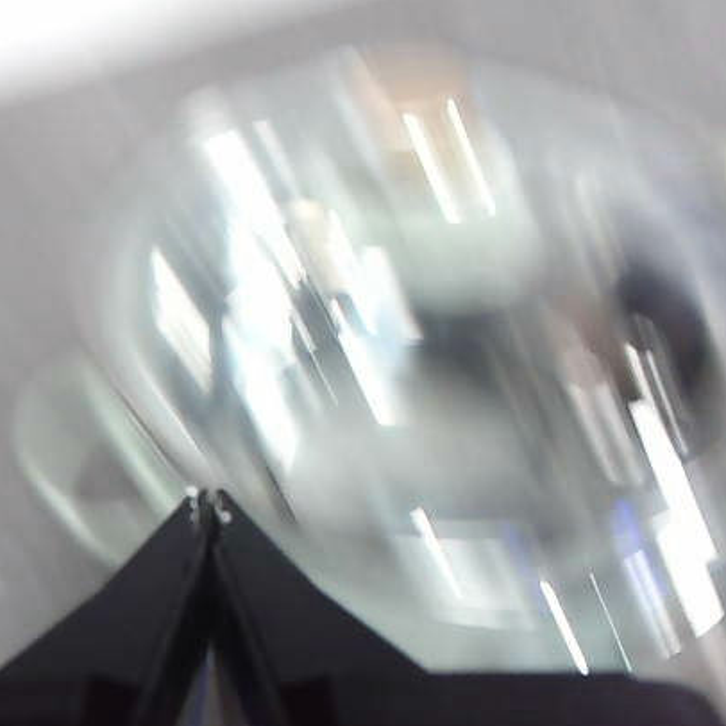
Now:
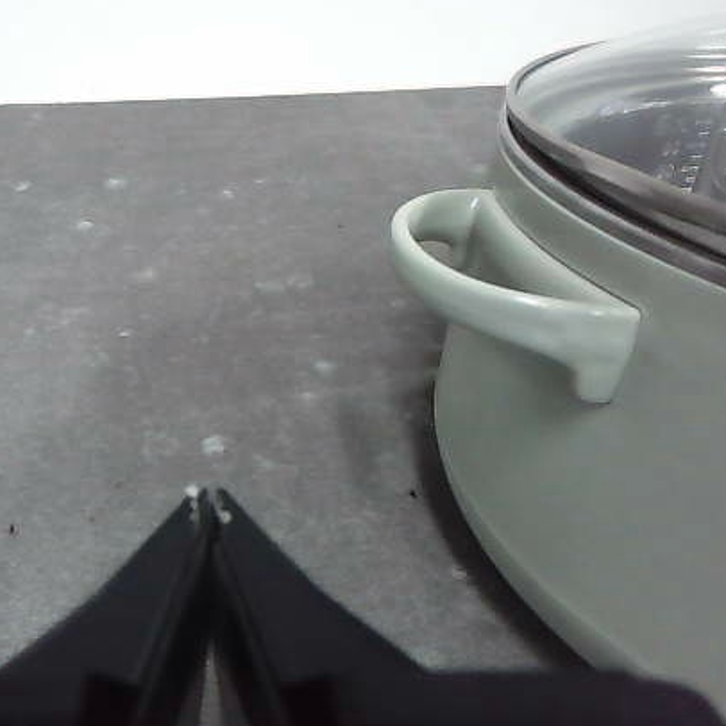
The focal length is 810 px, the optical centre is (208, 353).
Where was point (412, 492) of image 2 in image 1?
hidden
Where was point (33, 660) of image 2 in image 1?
on the gripper
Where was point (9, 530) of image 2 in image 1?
out of view
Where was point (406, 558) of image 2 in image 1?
hidden
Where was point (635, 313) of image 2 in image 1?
hidden
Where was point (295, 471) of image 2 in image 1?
[53, 562]
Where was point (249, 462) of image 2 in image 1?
[15, 565]
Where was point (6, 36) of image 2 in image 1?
out of view
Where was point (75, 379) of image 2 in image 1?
out of view
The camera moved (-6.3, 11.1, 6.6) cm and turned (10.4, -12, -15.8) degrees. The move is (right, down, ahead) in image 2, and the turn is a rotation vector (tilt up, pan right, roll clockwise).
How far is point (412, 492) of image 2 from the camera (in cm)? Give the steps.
Same point in image 1: hidden, so can't triangulate
Depth by eye ~ 30.2 cm
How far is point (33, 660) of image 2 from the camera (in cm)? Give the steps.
Same point in image 1: it moves with the camera, so can't triangulate
Depth by eye ~ 8.1 cm
